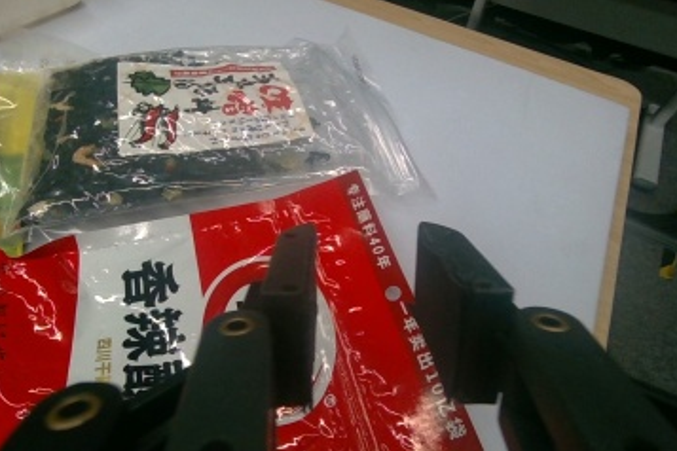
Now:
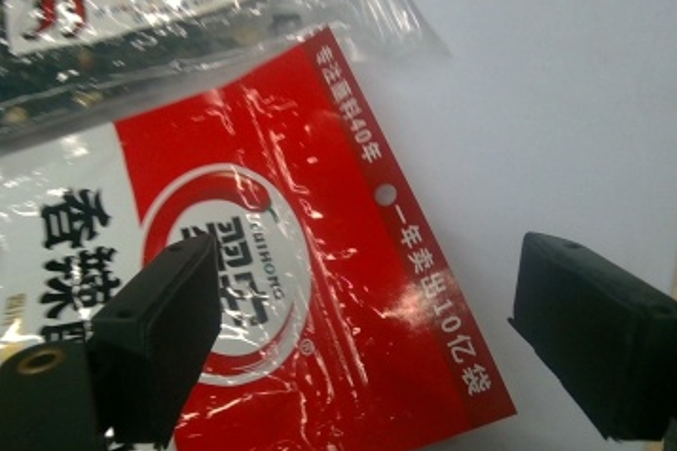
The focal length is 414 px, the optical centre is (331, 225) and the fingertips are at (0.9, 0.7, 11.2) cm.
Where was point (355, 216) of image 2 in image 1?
[369, 307]
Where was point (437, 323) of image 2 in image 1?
[428, 387]
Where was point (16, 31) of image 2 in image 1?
[124, 138]
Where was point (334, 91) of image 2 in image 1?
[359, 215]
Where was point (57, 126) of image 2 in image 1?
[143, 211]
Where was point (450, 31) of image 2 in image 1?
[437, 182]
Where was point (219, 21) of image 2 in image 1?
[273, 152]
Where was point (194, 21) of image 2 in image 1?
[255, 149]
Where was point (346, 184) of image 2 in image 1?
[363, 283]
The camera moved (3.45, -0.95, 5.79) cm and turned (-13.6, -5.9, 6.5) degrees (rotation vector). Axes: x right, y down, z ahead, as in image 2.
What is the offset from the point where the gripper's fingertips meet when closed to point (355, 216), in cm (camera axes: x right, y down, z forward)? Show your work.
Same point in image 1: (369, 307)
Lens distortion: small
Without the rotation = (369, 307) rotated by (13.6, 5.9, -6.5) degrees = (415, 201)
Disparity in x = 415 - 355 = 60 px
Pixels from centre = 415 - 331 = 84 px
Depth = (focal length · move right - pixels from centre · move ahead) / disparity = (414 · 3.45 - 84 · 5.79) / 60 = (1428.3 - 486.36) / 60 = 941.94 / 60 = 15.7 cm
Right of the camera = (x - centre x) · depth / focal length = (355 - 331) · 15.7 / 414 = 0.9 cm
Down from the camera = (y - centre y) · depth / focal length = (216 - 225) · 15.7 / 414 = -0.3 cm
Offset = (right, down, depth) - fingertips = (0.9, -0.3, 15.7) - (0.9, 0.7, 11.2) = (0.0, -1.0, 4.5) cm
Between the fingers? no
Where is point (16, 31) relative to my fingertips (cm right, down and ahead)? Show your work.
Same point in image 1: (124, 138)
Lens distortion: small
Without the rotation = (124, 138) rotated by (13.6, 5.9, -6.5) degrees = (148, 58)
Disparity in x = 148 - 16 = 132 px
Pixels from centre = 148 - 331 = -183 px
Depth = (focal length · move right - pixels from centre · move ahead) / disparity = (414 · 3.45 - (-183) · 5.79) / 132 = (1428.3 - (-1059.57)) / 132 = 2487.87 / 132 = 18.8 cm
Right of the camera ≈ -14.4 cm
Down from the camera ≈ -9.0 cm
Offset = (right, down, depth) - fingertips = (-14.4, -9.0, 18.8) - (0.9, 0.7, 11.2) = (-15.3, -9.7, 7.6) cm
Between the fingers? no
